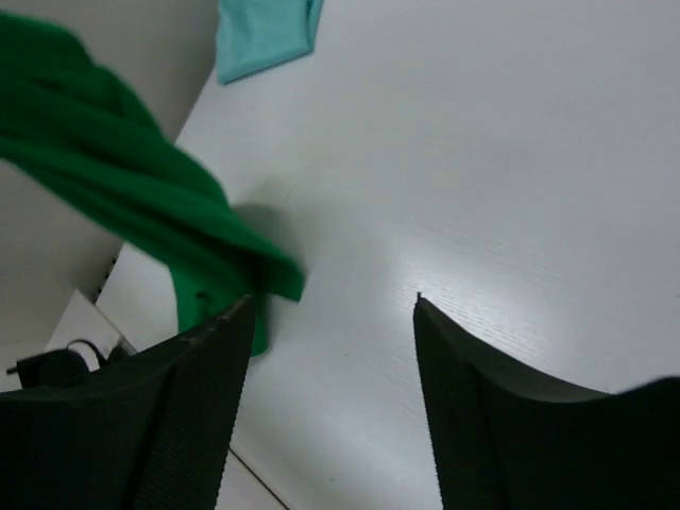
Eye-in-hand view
fingertips → the green shirt located at (126, 192) = 0.266 m
